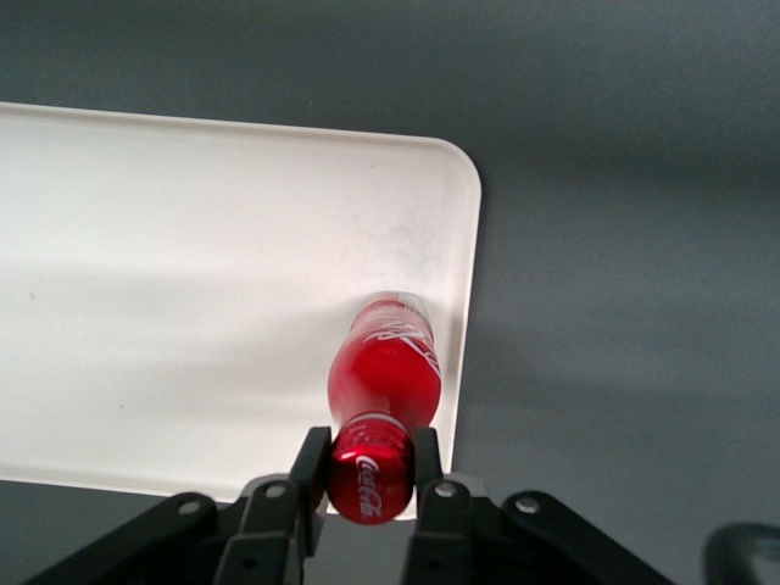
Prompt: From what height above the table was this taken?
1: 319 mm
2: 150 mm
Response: 1

